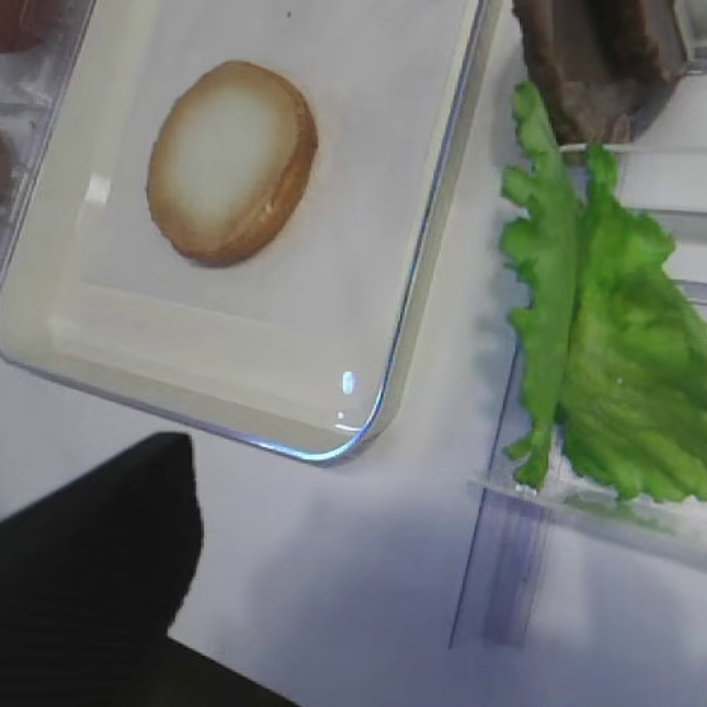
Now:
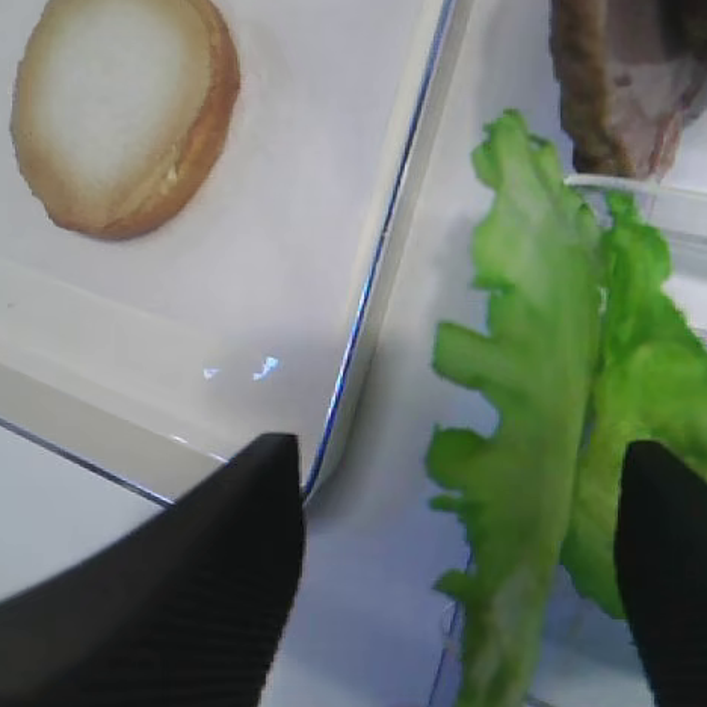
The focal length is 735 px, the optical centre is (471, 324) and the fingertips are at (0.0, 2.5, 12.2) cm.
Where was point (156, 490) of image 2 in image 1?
[275, 445]
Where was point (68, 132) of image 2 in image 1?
[190, 187]
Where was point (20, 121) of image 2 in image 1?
[153, 183]
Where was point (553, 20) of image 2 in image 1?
[523, 42]
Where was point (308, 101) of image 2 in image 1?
[368, 149]
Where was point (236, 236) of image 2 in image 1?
[316, 251]
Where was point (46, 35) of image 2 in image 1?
[174, 122]
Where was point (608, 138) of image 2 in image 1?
[567, 117]
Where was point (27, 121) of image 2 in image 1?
[159, 183]
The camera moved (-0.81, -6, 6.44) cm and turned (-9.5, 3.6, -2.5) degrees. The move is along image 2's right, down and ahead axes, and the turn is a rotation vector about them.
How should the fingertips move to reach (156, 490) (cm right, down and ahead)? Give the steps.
In image 1: (275, 445)
Lens distortion: small
Without the rotation = (275, 445) rotated by (9.5, -3.6, 2.5) degrees = (225, 313)
Disparity in y = 313 - 490 = -177 px
Pixels from centre = 313 - 324 = -11 px
Depth = (focal length * move down - pixels from centre * move ahead) / disparity = (735 * (-6) - (-11) * 6.44) / (-177) = (-4410 - (-70.84)) / (-177) = -4339.16 / (-177) = 24.5 cm
Right of the camera = (x - centre x) * depth / focal length = (156 - 471) * 24.5 / 735 = -10.5 cm
Down from the camera = (y - centre y) * depth / focal length = (490 - 324) * 24.5 / 735 = 5.5 cm
Offset = (right, down, depth) - fingertips = (-10.5, 5.5, 24.5) - (0.0, 2.5, 12.2) = (-10.5, 3.0, 12.3) cm
Between the fingers? no
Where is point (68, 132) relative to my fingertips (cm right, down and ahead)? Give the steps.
In image 1: (190, 187)
Lens distortion: small
Without the rotation = (190, 187) rotated by (9.5, -3.6, 2.5) degrees = (130, 35)
Disparity in y = 35 - 132 = -97 px
Pixels from centre = 35 - 324 = -289 px
Depth = (focal length * move down - pixels from centre * move ahead) / disparity = (735 * (-6) - (-289) * 6.44) / (-97) = (-4410 - (-1861.16)) / (-97) = -2548.84 / (-97) = 26.3 cm
Right of the camera ~ -14.2 cm
Down from the camera ~ -6.8 cm
Offset = (right, down, depth) - fingertips = (-14.2, -6.8, 26.3) - (0.0, 2.5, 12.2) = (-14.2, -9.3, 14.1) cm
Between the fingers? no
